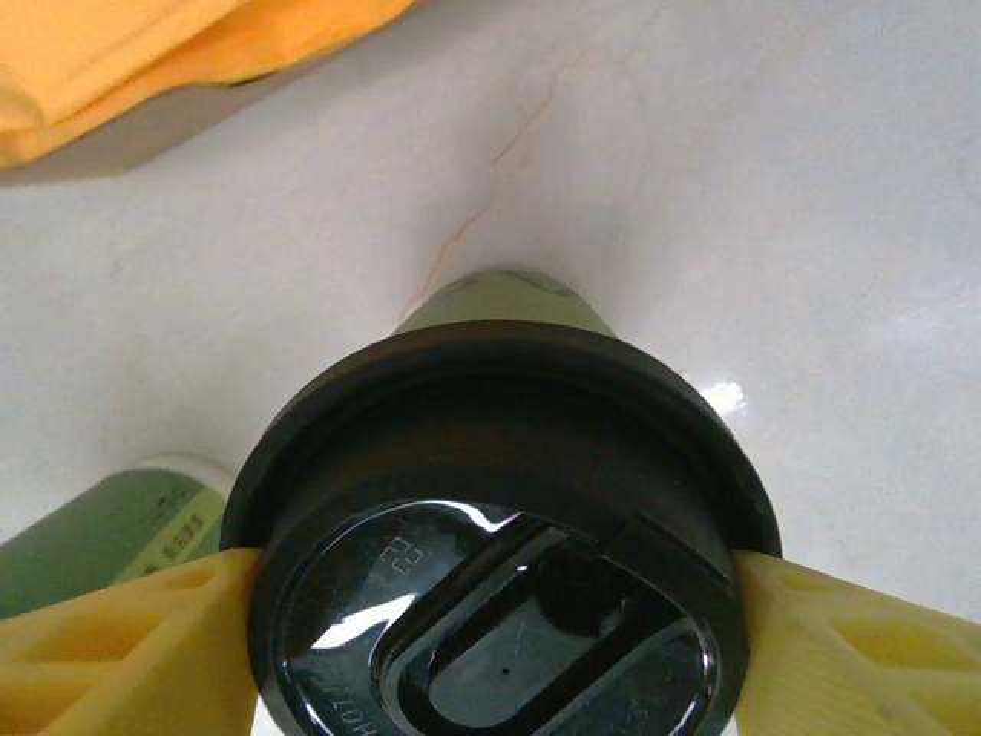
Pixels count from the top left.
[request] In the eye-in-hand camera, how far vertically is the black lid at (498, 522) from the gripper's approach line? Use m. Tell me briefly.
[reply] Target offset 0.021 m up.
